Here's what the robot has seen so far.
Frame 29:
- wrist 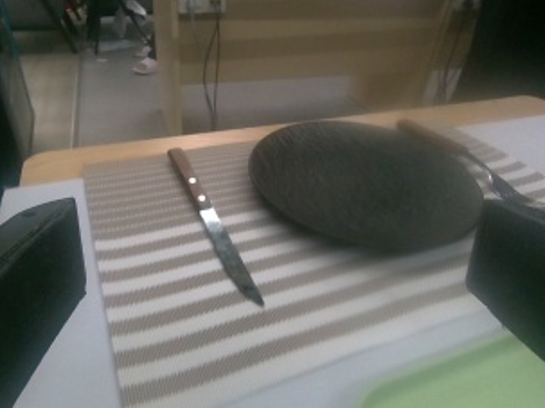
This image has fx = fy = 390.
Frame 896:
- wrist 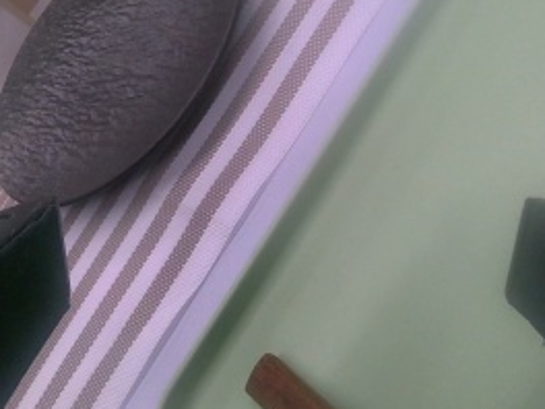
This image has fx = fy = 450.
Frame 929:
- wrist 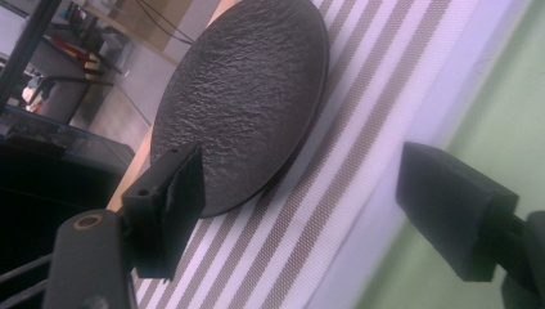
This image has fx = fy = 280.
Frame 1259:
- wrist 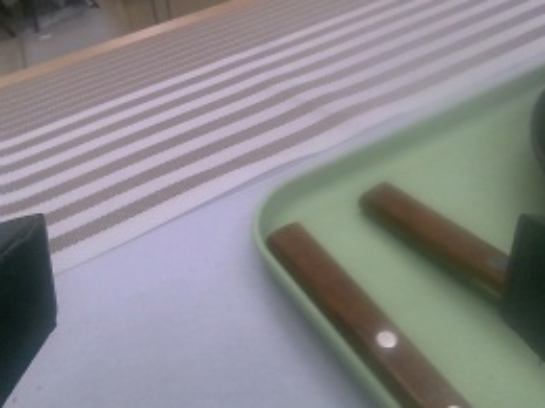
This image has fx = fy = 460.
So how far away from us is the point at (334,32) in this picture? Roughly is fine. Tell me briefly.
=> 14 inches from the camera.
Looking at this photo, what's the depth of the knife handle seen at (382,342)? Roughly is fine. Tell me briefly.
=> 6 inches or so.
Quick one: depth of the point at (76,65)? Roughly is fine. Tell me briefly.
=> 15 inches from the camera.
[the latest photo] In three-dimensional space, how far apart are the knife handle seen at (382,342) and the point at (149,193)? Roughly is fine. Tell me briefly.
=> Looks like 6 inches.
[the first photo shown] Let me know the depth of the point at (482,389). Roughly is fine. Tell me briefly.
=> Close to 9 inches.
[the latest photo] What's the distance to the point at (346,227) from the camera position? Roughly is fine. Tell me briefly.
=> Somewhere near 8 inches.
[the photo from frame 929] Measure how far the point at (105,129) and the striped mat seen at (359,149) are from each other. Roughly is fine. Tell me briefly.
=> They're about 115 inches apart.
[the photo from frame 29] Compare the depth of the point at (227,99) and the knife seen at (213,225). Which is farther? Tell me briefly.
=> The point at (227,99) is deeper.
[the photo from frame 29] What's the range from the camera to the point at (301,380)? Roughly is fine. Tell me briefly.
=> Roughly 9 inches.
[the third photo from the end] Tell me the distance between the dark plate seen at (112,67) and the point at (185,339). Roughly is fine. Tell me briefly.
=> Just about 7 inches.
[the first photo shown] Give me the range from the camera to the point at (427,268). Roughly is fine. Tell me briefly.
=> 12 inches.
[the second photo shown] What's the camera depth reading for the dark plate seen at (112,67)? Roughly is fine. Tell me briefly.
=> Maybe 11 inches.
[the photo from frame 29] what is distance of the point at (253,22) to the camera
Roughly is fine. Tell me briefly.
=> Estimated at 59 inches.
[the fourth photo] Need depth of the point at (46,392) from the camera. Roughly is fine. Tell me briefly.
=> Somewhere near 6 inches.
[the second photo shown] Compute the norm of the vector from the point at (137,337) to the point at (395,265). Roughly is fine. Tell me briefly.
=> About 5 inches apart.
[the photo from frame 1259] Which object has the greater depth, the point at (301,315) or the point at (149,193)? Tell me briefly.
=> The point at (149,193) is farther.
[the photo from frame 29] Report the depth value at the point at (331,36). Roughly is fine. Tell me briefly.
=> 66 inches.
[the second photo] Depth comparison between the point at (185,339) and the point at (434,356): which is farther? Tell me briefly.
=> Probably the point at (185,339).
